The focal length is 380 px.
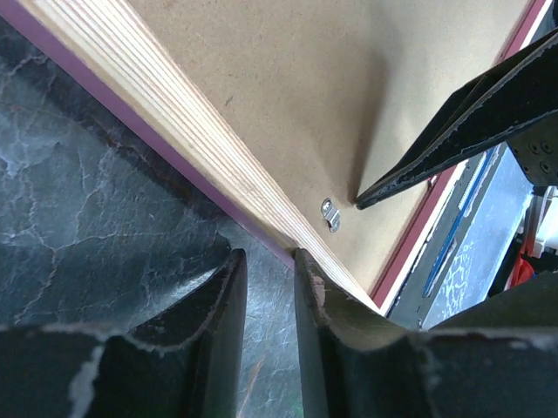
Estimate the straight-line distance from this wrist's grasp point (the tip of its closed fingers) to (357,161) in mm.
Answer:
67

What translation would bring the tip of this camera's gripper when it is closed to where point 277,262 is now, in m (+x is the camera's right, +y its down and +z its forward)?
(0.003, 0.006, 0.029)

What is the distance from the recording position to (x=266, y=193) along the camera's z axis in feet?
0.404

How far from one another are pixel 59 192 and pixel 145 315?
5.4cm

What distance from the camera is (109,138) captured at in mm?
99

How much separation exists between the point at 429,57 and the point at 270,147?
0.126 metres

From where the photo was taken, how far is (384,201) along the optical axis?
0.732ft

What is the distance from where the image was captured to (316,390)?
0.079 meters

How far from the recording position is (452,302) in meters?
0.533

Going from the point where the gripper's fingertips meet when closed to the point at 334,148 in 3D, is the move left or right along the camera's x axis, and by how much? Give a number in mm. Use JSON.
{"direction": "right", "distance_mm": 28}

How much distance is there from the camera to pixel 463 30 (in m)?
0.227

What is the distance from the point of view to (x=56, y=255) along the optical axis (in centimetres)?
9.8

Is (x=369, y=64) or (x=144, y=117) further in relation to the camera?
(x=369, y=64)

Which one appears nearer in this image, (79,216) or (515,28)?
(79,216)

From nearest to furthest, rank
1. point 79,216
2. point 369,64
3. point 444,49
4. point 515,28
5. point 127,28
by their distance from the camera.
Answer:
point 127,28 < point 79,216 < point 369,64 < point 444,49 < point 515,28

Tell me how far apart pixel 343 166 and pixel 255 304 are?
7.6 cm

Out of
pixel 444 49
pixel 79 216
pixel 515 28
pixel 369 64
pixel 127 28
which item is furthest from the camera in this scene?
pixel 515 28

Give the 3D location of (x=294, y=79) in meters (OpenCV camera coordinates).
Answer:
(0.005, -0.045, 0.131)

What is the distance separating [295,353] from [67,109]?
0.185 metres

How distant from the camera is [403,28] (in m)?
0.175

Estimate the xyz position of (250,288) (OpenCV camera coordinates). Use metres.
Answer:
(-0.013, 0.036, 0.169)

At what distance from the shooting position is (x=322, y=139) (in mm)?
154

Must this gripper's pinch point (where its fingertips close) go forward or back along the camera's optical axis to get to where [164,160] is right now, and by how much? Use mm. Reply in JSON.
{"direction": "back", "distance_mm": 35}

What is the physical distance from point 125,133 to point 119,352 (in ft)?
0.260

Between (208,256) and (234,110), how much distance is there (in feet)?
0.185

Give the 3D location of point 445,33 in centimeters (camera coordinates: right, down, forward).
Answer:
(9.3, -9.8, 21.1)

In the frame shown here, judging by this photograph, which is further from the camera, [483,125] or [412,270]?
[412,270]
